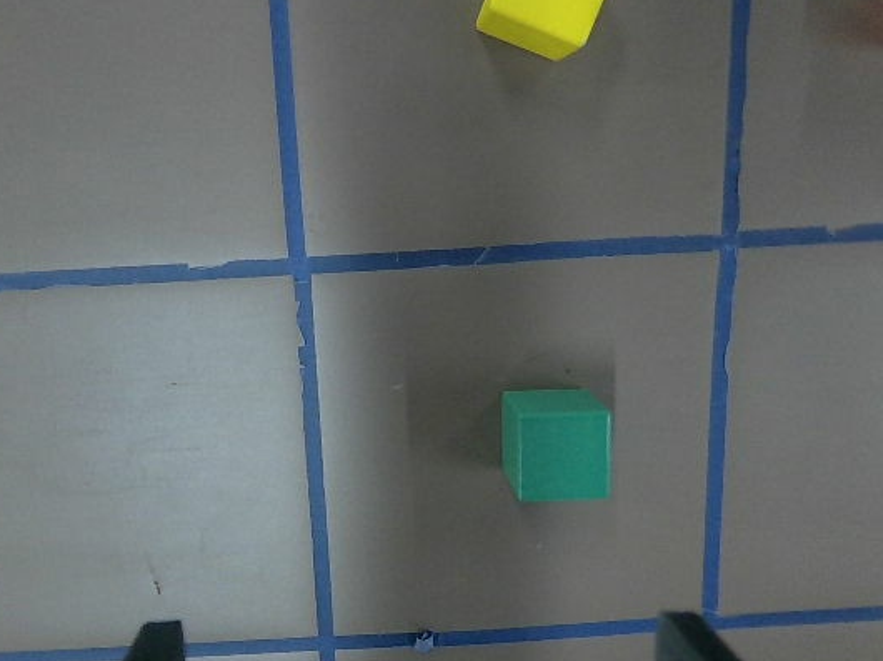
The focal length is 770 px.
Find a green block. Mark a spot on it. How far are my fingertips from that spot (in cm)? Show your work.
Where the fingertips would meet: pixel (414, 634), depth ≈ 16.0 cm
Green block: pixel (557, 445), depth ≈ 40.8 cm
Ahead = object depth − fingertip depth = 40.8 − 16.0 = 24.8 cm
Right of the fingertips ≈ 9.5 cm
Down from the fingertips ≈ -1.1 cm
Distance = √(ahead² + right² + down²) = √(24.8² + 9.5² + (-1.1)²) = 26.6 cm
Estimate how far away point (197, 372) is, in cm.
45.2
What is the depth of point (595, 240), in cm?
43.5
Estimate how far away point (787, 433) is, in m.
0.458
